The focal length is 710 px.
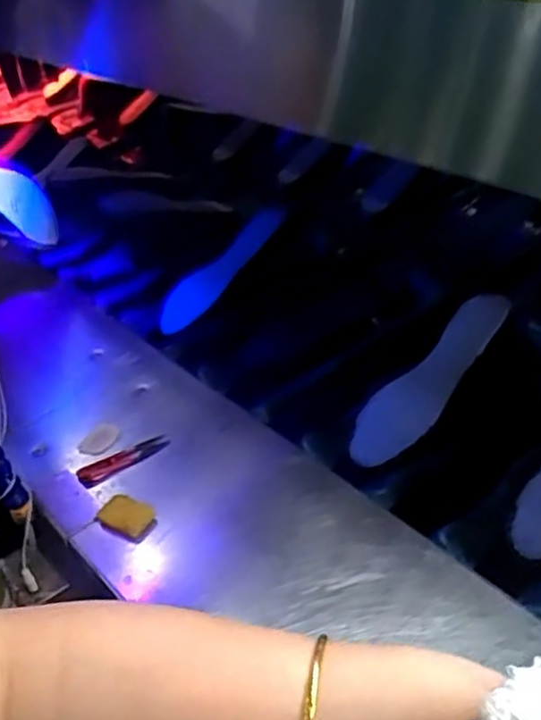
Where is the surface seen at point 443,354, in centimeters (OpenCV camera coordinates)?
(19.1, -0.3, 81.3)

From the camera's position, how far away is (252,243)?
1061mm

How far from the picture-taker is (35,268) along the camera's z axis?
114.3 cm

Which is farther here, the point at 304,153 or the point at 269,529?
the point at 304,153

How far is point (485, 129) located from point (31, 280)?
885 mm

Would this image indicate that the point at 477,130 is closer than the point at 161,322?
Yes

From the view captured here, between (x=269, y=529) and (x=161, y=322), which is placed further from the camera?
(x=161, y=322)

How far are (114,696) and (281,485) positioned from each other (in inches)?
17.54

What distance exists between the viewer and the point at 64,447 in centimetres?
77.1

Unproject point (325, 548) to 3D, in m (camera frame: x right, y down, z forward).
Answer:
(0.050, 0.172, 0.634)

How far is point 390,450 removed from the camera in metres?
0.772

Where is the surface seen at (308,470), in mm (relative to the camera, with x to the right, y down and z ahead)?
(37, 114, 720)

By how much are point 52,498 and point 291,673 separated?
0.493 metres

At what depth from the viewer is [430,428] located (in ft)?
2.488

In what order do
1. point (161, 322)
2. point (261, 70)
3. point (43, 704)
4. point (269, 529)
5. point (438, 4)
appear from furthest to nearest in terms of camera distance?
point (161, 322) → point (261, 70) → point (269, 529) → point (438, 4) → point (43, 704)

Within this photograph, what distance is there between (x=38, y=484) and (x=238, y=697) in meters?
0.513

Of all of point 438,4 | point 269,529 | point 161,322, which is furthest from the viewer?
point 161,322

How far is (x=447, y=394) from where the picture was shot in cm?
78.0

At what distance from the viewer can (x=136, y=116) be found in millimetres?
1732

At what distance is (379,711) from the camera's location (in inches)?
10.15

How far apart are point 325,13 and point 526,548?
1.905 feet

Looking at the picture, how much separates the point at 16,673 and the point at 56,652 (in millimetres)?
18

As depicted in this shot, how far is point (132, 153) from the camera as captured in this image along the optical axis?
161.4cm
